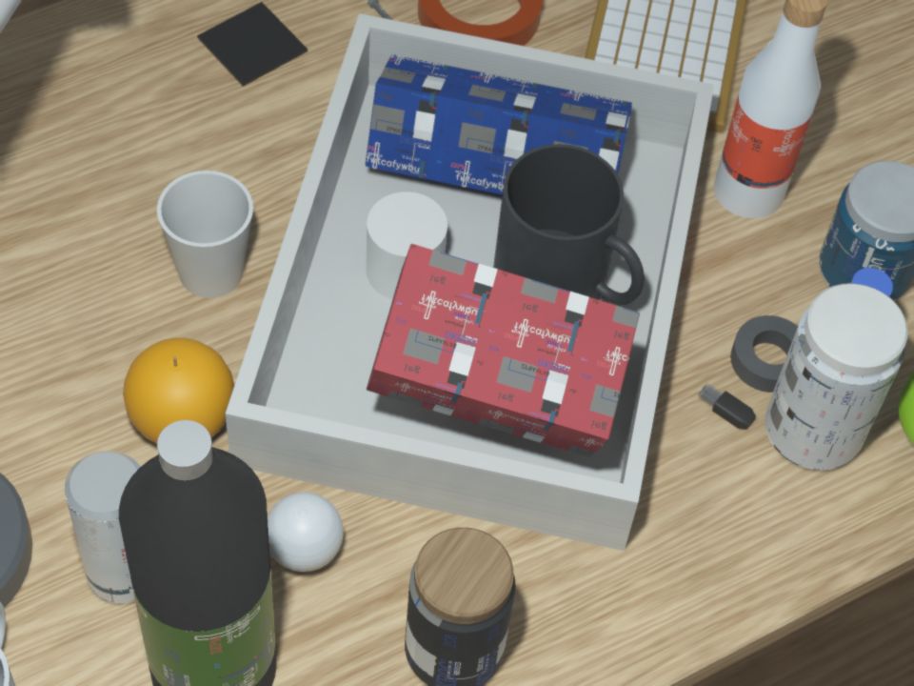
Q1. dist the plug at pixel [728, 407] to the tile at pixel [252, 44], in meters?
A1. Around 0.53m.

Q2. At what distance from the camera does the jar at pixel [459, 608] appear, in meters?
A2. Around 1.20m.

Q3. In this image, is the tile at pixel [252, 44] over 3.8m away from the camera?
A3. No.

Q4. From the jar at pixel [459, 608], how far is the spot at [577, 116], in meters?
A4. Around 0.46m.

